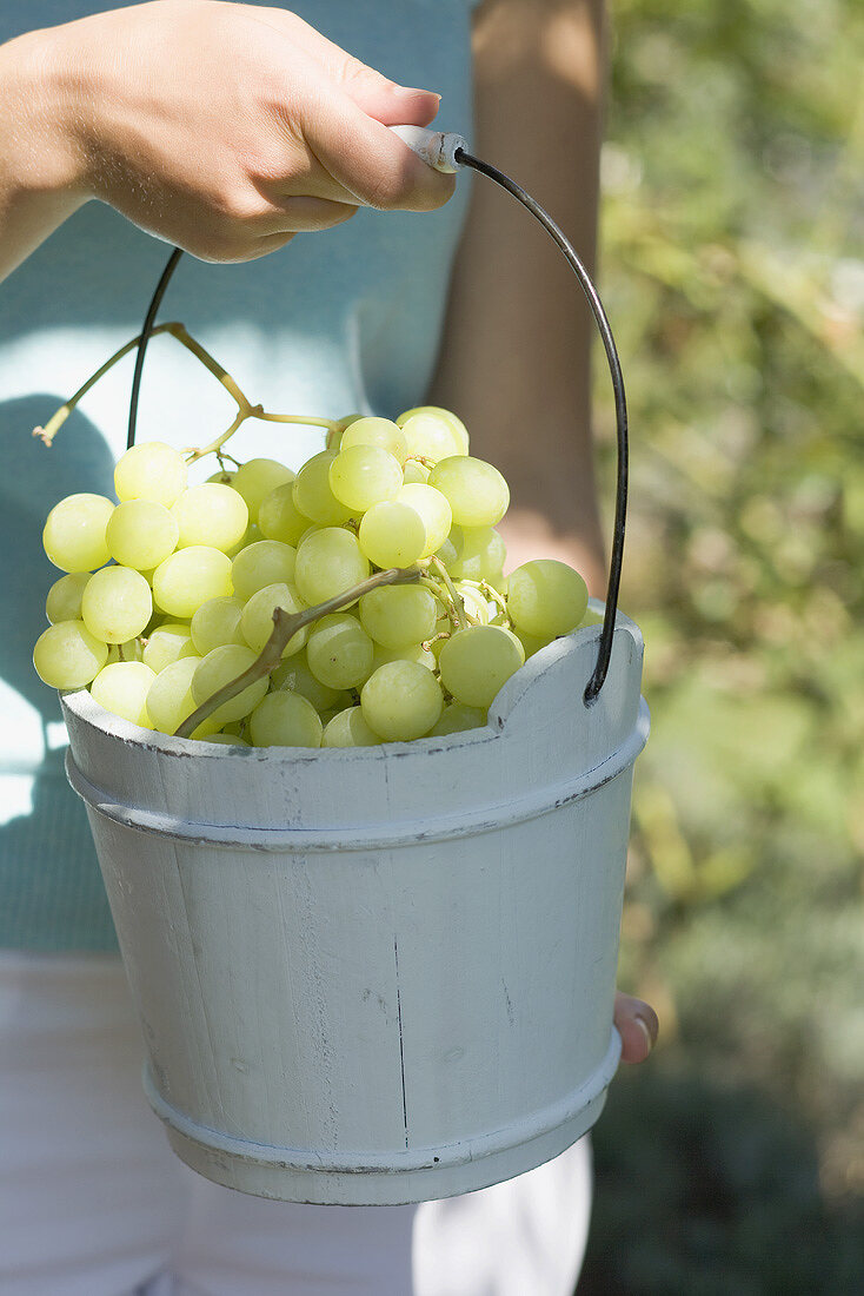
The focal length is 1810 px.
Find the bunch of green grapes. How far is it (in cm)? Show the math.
Location: (298, 555)
Endpoints: (50, 601), (578, 579)
Apparent span = sqrt((578 - 50)^2 + (601 - 579)^2) = 528 px
Actual span ≈ 15.3 cm
Depth = focal length * actual span / apparent span = 1810 * 15.3 / 528 = 52.4 cm
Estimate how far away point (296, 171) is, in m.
0.490
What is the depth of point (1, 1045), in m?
0.694
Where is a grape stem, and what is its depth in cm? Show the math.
Location: (211, 367)
Endpoints: (79, 388), (338, 424)
Apparent span = sqrt((338 - 79)^2 + (424 - 388)^2) = 261 px
Actual span ≈ 7.9 cm
Depth = focal length * actual span / apparent span = 1810 * 7.9 / 261 = 54.8 cm
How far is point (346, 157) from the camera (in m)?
0.474
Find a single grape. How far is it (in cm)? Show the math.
Location: (479, 663)
Endpoints: (450, 691), (512, 633)
Apparent span = sqrt((512 - 450)^2 + (691 - 633)^2) = 85 px
Actual span ≈ 2.3 cm
Depth = focal length * actual span / apparent span = 1810 * 2.3 / 85 = 49.0 cm
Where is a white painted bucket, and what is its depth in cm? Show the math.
Location: (374, 937)
Endpoints: (146, 1036), (629, 818)
Apparent span = sqrt((629 - 146)^2 + (1036 - 818)^2) = 530 px
Actual span ≈ 15.0 cm
Depth = focal length * actual span / apparent span = 1810 * 15.0 / 530 = 51.2 cm
